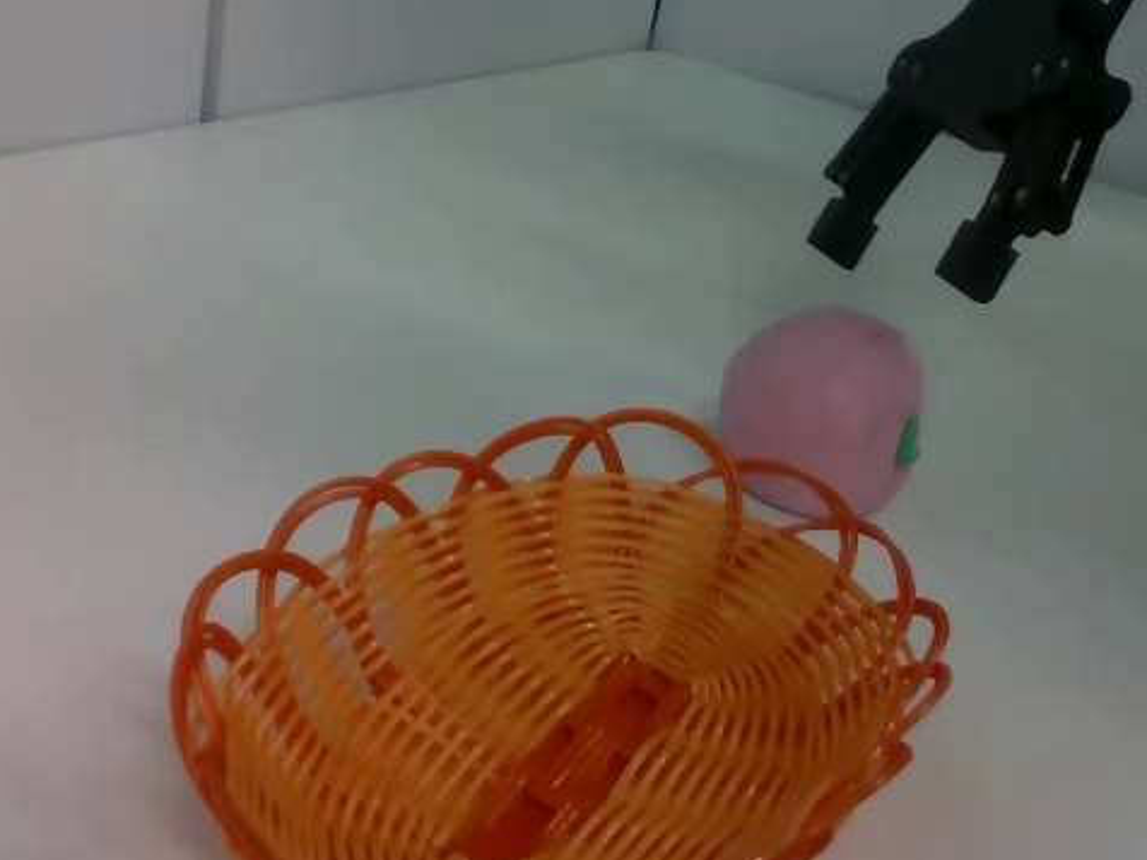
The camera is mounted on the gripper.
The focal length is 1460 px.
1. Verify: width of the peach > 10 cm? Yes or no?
no
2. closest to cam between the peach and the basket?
the basket
